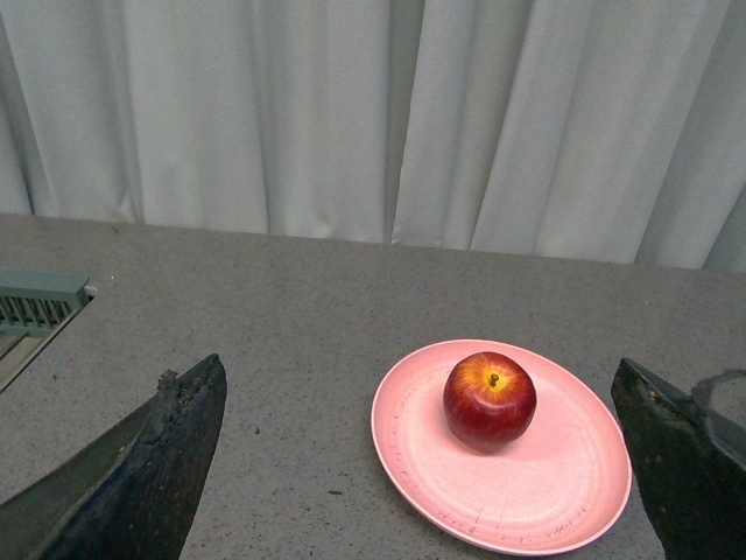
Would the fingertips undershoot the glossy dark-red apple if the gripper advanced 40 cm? no
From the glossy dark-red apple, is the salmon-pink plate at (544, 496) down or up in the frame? down
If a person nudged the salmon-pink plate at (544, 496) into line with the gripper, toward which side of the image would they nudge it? left
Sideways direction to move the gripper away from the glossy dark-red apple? left
